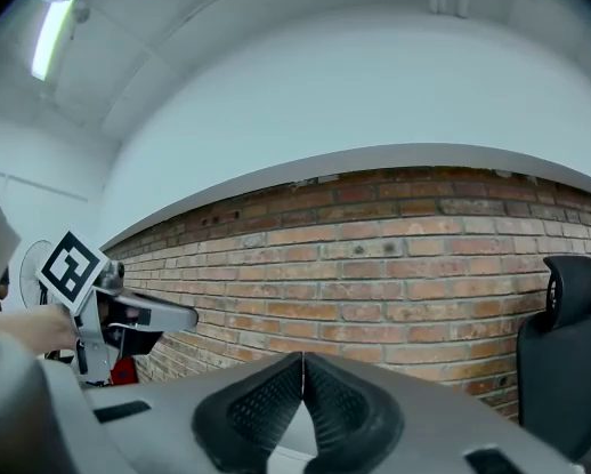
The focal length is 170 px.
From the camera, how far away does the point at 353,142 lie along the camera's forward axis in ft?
1.24

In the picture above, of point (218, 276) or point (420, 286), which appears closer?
point (420, 286)

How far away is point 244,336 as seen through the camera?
516mm

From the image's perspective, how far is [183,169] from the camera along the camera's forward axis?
640 mm

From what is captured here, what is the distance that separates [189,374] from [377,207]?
100.6 cm

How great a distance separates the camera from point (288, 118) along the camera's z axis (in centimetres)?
47.2

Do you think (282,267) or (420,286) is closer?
(420,286)

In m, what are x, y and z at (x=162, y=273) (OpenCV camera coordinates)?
(-0.711, 0.173, 0.786)

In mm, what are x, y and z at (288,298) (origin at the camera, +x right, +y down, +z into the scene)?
(-24, 183, 492)

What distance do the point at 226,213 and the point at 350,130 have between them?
526 millimetres

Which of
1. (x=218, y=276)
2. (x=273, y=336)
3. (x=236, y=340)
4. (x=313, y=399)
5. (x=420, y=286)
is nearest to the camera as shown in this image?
(x=313, y=399)

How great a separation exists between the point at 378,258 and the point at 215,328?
24.46 inches

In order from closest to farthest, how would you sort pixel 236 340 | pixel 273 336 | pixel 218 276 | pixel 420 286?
pixel 420 286 < pixel 273 336 < pixel 236 340 < pixel 218 276

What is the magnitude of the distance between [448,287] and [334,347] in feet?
1.14

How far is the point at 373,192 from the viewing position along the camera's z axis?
0.47m

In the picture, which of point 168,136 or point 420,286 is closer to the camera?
point 420,286

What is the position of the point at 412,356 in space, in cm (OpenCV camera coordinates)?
(30.1, 30.1, 32.0)

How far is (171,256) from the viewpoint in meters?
0.78

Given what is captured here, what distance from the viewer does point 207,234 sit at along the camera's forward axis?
2.277 ft

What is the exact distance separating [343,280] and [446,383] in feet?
1.36

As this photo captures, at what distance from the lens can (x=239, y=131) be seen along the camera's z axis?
0.55m

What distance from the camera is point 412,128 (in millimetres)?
329

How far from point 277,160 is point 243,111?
1.060 feet
